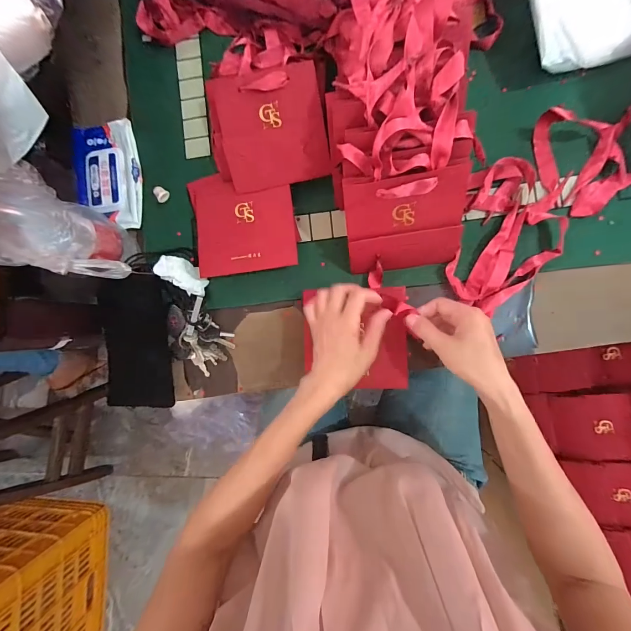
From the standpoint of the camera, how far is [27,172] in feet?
1.087

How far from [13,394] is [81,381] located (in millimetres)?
354

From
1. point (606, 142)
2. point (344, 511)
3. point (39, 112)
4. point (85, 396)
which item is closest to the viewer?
point (39, 112)

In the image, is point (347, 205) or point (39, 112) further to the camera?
point (347, 205)

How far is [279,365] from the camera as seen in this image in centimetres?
47.4

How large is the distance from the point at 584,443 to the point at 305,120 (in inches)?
33.30

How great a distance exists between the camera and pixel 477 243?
44.2cm

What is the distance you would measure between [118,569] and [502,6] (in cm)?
157.9

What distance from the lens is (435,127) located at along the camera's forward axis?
13.11 inches

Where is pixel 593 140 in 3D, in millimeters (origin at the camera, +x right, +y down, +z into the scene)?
(363, -229, 419)

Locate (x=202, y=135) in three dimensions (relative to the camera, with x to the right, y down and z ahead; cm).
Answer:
(-17.2, -27.4, 48.6)

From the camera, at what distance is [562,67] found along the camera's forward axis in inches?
15.92

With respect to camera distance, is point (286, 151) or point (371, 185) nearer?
point (371, 185)

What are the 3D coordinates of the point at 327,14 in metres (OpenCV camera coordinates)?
(0.016, -0.391, 0.416)

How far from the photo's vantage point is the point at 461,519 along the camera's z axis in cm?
31.4

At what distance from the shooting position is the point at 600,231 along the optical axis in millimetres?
421

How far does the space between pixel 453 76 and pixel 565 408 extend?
0.729 meters

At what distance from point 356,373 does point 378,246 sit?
0.165m

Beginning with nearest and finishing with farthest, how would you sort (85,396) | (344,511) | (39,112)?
(39,112) → (344,511) → (85,396)

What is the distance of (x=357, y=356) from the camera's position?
36.5cm

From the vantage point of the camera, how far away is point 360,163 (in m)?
0.348

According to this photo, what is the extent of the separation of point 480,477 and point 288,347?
0.390 meters

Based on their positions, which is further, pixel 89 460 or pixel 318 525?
pixel 89 460
